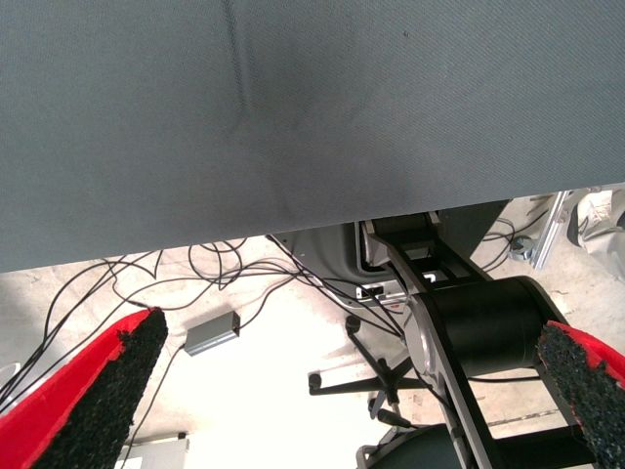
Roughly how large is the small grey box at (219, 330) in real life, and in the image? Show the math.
Actual size ≈ 22.1 cm
Endpoints: (185, 345), (240, 321)
Apparent size = sqrt((240 - 185)^2 + (345 - 321)^2) = 60 px
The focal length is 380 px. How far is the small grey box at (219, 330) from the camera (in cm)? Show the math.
Depth = focal length * actual size / apparent size = 380 * 22.1 / 60 = 140.0 cm
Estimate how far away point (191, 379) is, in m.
1.600
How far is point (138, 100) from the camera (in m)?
0.154
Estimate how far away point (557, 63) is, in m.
0.167
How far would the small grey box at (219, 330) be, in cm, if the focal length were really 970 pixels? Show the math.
Depth = focal length * actual size / apparent size = 970 * 22.1 / 60 = 357.3 cm
